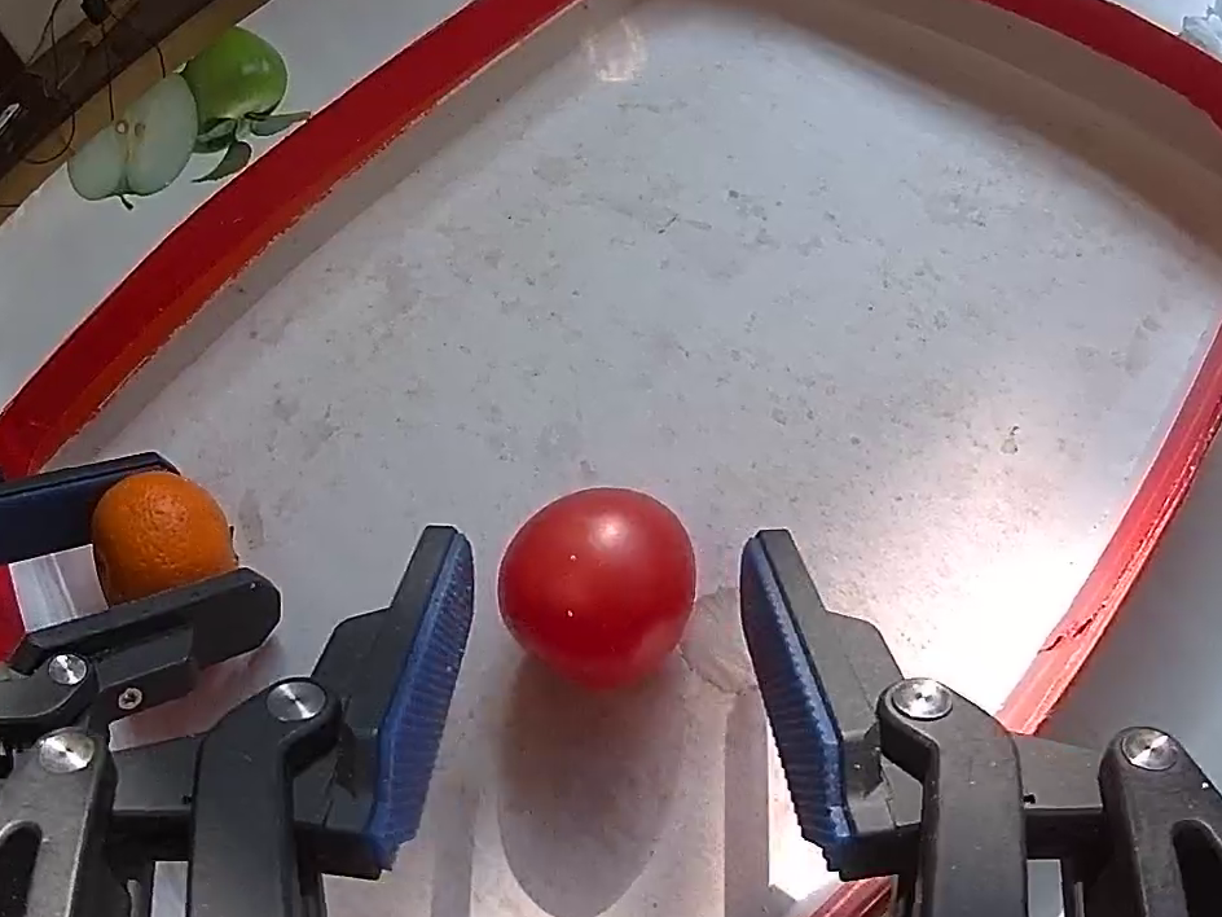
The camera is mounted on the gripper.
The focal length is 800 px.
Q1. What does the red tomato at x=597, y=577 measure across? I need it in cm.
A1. 3.1 cm

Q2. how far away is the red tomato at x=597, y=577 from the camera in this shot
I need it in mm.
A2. 113 mm

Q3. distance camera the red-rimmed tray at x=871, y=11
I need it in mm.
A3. 213 mm

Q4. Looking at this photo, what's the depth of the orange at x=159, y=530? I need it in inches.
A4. 5.4 in

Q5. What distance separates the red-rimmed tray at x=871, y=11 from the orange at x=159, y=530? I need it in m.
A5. 0.229 m

